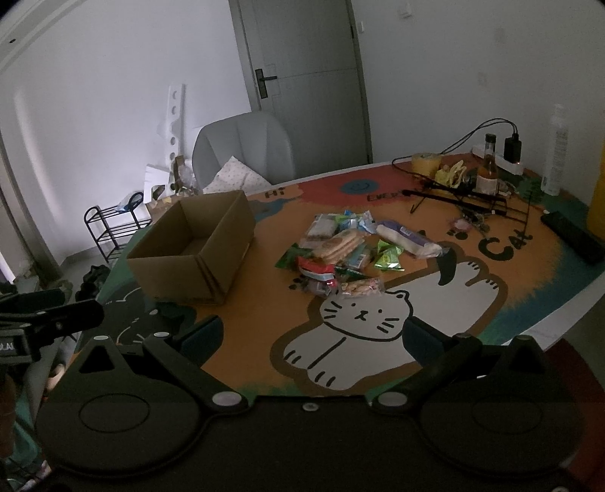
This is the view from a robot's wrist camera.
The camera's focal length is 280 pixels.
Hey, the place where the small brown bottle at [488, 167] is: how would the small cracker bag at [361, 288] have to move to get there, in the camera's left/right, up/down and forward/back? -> 0.311 metres to the right, 0.229 metres up and 0.124 metres forward
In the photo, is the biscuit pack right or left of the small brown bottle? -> left
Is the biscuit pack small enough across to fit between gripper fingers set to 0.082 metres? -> yes
